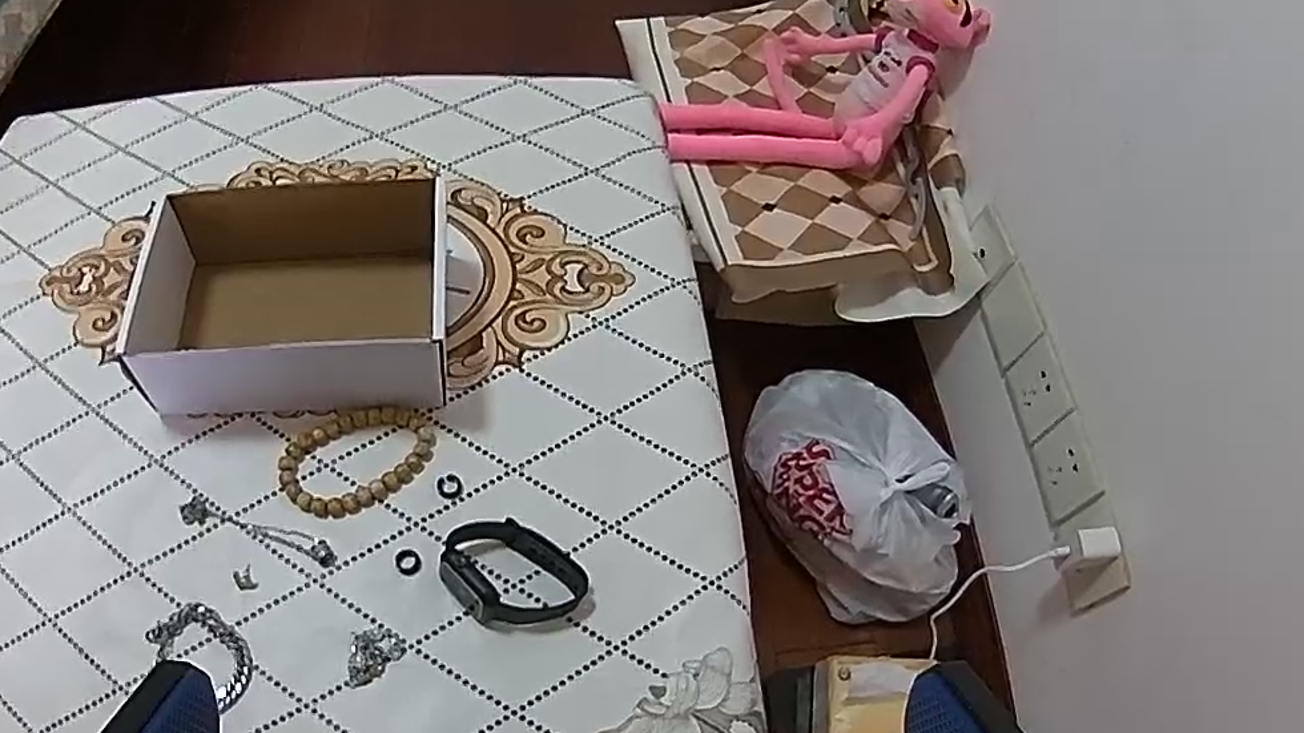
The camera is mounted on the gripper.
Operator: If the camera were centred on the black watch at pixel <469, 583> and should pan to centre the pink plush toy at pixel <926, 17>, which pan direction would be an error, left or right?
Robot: Left.
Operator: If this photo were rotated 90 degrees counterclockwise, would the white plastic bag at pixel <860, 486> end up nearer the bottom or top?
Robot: Top.
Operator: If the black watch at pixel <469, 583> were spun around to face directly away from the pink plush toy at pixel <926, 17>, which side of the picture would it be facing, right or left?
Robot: Left.
